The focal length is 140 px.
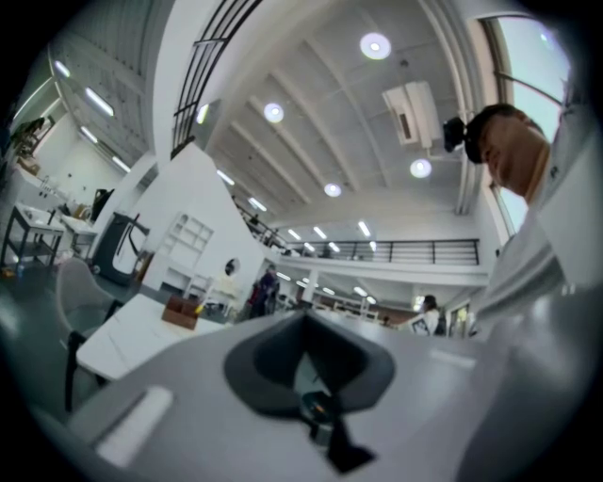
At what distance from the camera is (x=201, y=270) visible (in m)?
3.16

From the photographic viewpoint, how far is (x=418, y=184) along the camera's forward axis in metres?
4.21

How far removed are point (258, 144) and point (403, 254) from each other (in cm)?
691.6

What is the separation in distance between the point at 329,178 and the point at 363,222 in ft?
8.78

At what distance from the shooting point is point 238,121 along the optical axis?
446.6 centimetres

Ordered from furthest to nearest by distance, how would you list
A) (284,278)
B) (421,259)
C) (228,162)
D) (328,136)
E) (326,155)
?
1. (284,278)
2. (228,162)
3. (326,155)
4. (328,136)
5. (421,259)

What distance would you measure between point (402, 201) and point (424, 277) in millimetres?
2817

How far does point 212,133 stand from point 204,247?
4.09 metres

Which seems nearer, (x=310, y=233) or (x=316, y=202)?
(x=316, y=202)

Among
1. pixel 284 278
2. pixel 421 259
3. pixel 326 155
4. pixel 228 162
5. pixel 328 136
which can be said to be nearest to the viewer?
pixel 421 259

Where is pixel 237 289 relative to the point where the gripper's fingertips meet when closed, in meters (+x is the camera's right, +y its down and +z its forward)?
(-1.826, 1.296, 3.568)

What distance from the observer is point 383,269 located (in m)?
3.73

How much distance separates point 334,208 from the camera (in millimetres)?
6420

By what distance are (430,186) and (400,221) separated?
1809mm

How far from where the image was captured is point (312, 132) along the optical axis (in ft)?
14.17

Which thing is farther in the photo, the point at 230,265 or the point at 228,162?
the point at 228,162

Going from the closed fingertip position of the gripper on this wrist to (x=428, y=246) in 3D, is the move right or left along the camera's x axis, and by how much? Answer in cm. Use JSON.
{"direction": "right", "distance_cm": 360.5}

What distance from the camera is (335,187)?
4.59m

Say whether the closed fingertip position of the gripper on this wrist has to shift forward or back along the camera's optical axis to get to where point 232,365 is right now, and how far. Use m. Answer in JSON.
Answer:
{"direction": "back", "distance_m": 0.062}

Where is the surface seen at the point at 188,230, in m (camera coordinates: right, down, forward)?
(-2.787, -0.280, 2.937)

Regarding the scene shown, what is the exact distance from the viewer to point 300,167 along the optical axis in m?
5.90

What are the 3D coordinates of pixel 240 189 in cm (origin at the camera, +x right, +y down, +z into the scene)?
(-385.4, -323.8, 814.8)

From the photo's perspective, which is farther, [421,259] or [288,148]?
[288,148]

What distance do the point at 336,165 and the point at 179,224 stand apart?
565.4 centimetres

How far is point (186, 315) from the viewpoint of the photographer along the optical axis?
58.8 cm

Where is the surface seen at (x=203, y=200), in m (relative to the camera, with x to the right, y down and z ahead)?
(-2.596, -1.096, 3.227)

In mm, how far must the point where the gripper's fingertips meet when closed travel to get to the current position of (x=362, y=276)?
4497
